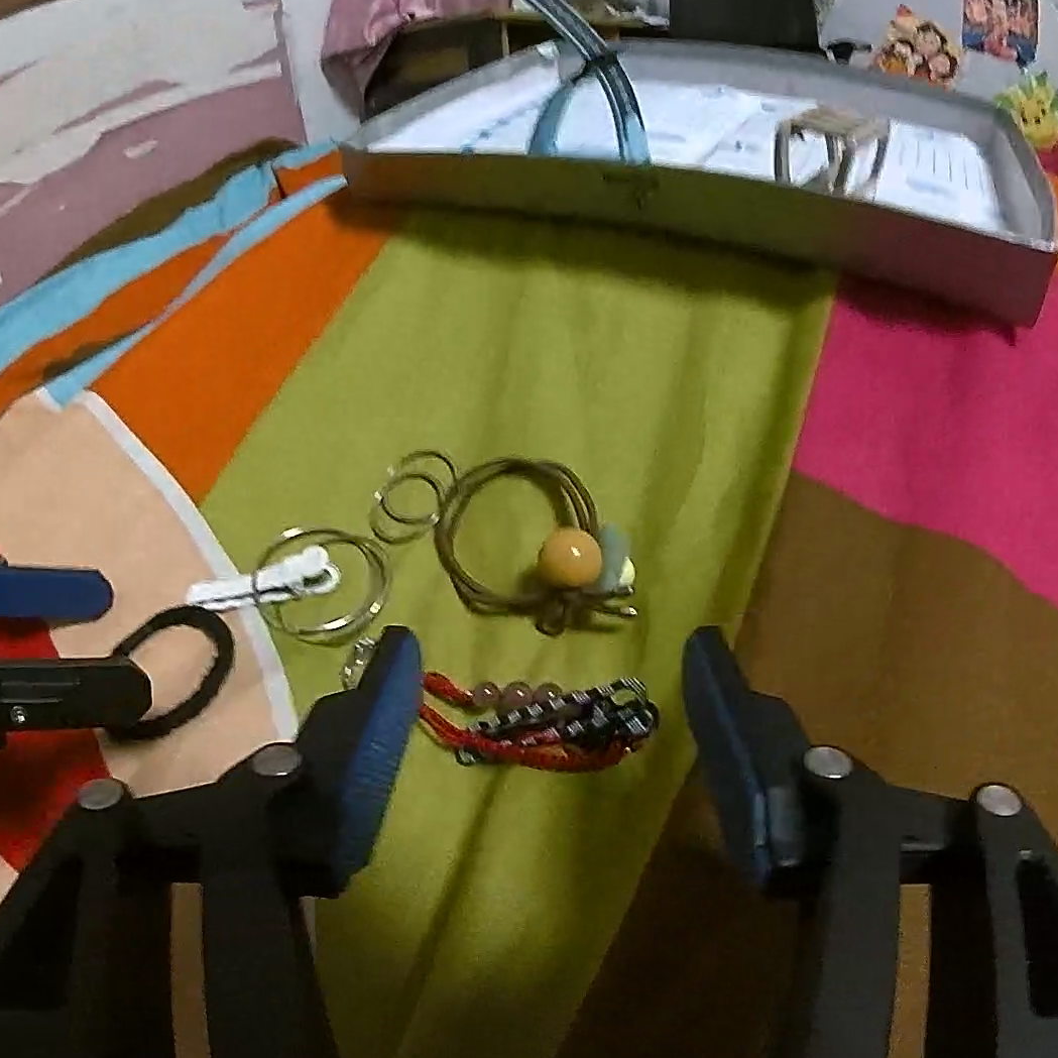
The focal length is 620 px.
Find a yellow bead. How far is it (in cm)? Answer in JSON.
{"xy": [571, 560], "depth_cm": 16.7}
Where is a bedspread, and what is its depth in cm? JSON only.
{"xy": [1047, 560], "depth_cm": 12.9}
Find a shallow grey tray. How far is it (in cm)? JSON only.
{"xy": [991, 273], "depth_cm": 16.1}
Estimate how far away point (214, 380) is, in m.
0.25
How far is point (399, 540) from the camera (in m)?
0.21
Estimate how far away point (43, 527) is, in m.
0.20
